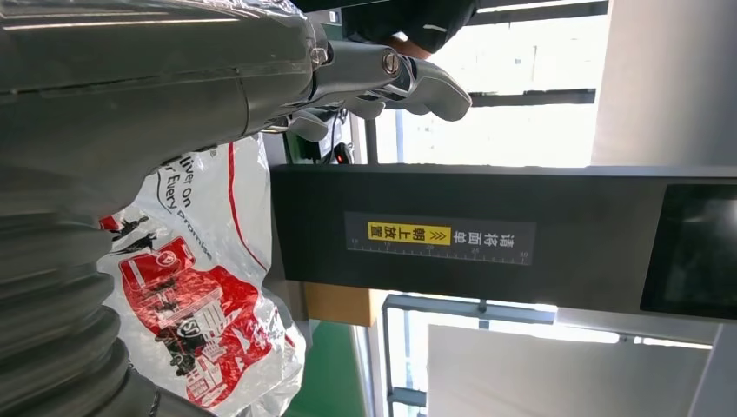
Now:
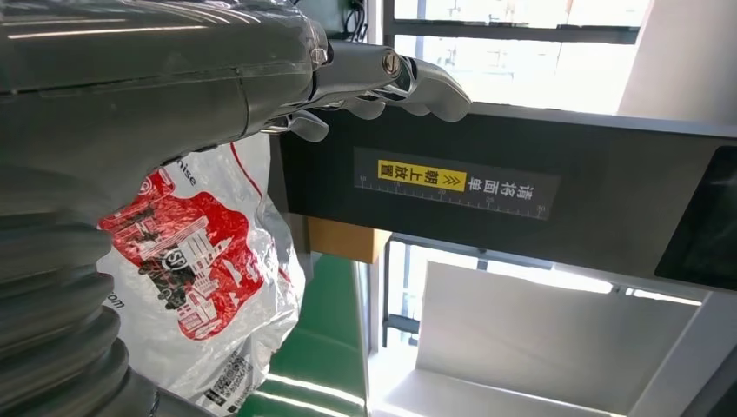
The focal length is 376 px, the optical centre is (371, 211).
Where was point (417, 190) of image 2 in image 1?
[407, 248]
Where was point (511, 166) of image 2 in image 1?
[490, 218]
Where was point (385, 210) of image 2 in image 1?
[378, 269]
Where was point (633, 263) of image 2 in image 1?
[617, 299]
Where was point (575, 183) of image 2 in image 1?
[550, 228]
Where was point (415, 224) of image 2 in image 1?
[408, 280]
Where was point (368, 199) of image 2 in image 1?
[361, 260]
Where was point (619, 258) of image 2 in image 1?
[604, 296]
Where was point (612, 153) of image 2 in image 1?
[578, 198]
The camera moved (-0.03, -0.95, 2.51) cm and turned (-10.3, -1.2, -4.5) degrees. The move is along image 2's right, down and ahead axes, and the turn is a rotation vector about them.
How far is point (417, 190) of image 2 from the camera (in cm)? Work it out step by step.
In image 1: (407, 248)
Lens distortion: small
Corrected for the turn = (407, 248) rotated by (10.3, 1.2, 4.5) degrees = (415, 183)
Disparity in y = 183 - 190 = -7 px, too small to triangulate
Depth ≈ 40.3 cm
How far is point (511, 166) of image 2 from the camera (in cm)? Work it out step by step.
In image 1: (490, 218)
Lens distortion: small
Corrected for the turn = (490, 218) rotated by (10.3, 1.2, 4.5) degrees = (502, 160)
Disparity in x = 502 - 511 = -9 px, too small to triangulate
Depth ≈ 35.7 cm
